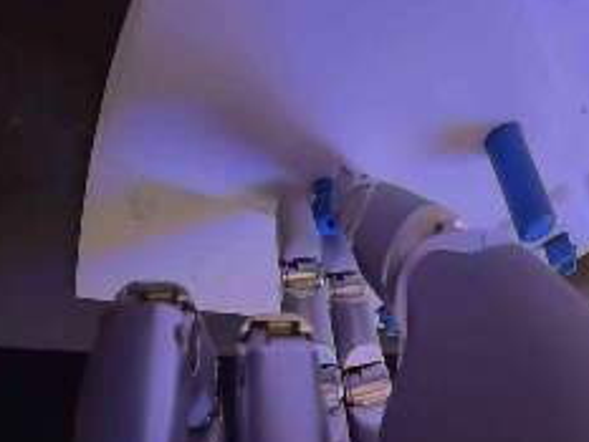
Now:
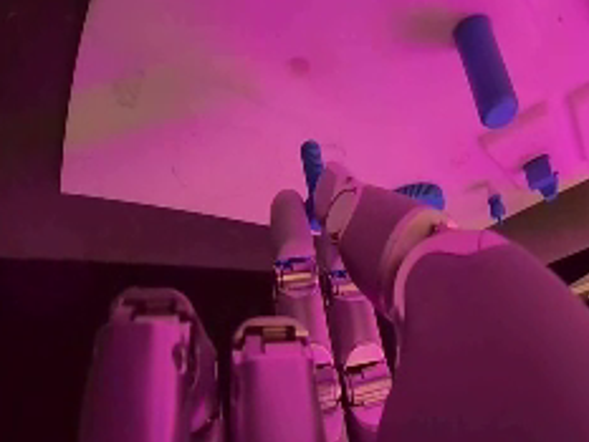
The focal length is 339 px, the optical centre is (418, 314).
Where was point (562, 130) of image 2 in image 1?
[581, 207]
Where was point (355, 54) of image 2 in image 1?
[381, 163]
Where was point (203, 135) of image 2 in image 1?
[223, 243]
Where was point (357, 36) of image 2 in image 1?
[384, 147]
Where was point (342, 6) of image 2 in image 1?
[370, 119]
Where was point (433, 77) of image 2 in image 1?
[459, 178]
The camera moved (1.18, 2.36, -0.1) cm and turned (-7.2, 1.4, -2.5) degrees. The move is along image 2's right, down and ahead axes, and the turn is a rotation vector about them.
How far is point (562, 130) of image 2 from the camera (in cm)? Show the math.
In image 1: (581, 207)
Lens distortion: too large to triangulate
Estimated depth ≈ 22.7 cm
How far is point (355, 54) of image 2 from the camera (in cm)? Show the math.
In image 1: (381, 163)
Lens distortion: too large to triangulate
Estimated depth ≈ 13.5 cm
